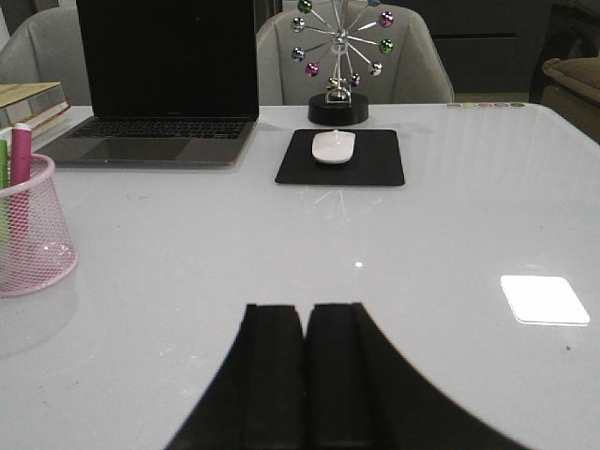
Operator: Say the depth of point x=381, y=317. No need to be exact. Reply in plain English.
Robot: The distance between the lens and point x=381, y=317 is 37 cm.
Operator: If I'm looking through this camera, how far away is point x=346, y=367? No need to be exact. Reply in plain English.
Robot: The scene depth at point x=346, y=367 is 9 cm.
Operator: how far away is point x=39, y=436 from point x=171, y=400
No need to be exact. Reply in plain English.
Robot: The straight-line distance between point x=171, y=400 and point x=39, y=436 is 8 cm.
Operator: Looking at this photo, what's the depth of point x=576, y=48? No need to be exact. Reply in plain English.
Robot: From the lens, point x=576, y=48 is about 178 cm away.
Operator: Work out how far point x=171, y=400 is from the camera's viewpoint. No need to be exact. Reply in plain English.
Robot: Measured from the camera, point x=171, y=400 is 30 cm away.
